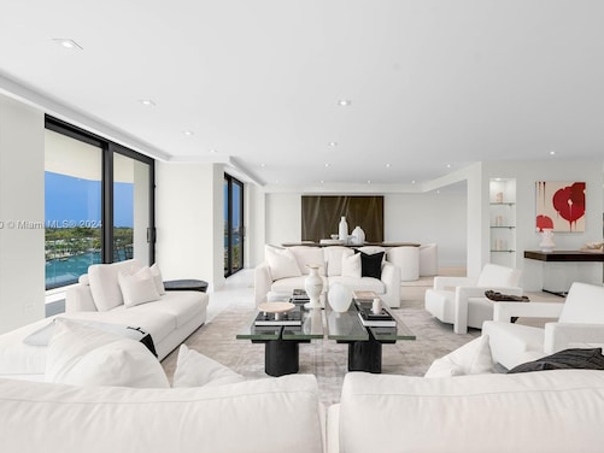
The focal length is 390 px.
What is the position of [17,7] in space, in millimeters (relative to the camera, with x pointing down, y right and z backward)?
(-1185, -1530, -2263)

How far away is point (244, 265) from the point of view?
11.1 meters

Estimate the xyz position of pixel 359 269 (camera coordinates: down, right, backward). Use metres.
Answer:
(0.65, 0.90, -5.95)

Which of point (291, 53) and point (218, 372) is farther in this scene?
point (291, 53)

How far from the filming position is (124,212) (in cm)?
638

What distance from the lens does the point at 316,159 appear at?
7.19 meters

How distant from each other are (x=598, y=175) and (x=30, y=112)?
8.49 metres

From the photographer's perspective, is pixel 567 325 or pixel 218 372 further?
pixel 567 325

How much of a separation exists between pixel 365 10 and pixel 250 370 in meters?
2.77

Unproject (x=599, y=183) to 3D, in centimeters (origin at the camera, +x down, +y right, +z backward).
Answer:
(-78, 542, -673)

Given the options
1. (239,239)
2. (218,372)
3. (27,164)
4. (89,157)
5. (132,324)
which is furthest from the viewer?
(239,239)

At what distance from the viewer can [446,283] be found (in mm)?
5021

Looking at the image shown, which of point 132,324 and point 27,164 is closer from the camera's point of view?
point 132,324

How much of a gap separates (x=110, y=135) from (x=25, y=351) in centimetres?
318

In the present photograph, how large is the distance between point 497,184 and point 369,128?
3.85 m

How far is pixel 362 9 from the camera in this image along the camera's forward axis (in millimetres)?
2122

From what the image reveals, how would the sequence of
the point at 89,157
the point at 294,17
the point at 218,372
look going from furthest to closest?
1. the point at 89,157
2. the point at 294,17
3. the point at 218,372

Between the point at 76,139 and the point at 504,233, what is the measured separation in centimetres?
700

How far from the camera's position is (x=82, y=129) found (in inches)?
203

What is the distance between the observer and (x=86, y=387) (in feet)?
3.19

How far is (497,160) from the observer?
683cm

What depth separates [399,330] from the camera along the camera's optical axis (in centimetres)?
300

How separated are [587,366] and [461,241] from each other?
441 inches
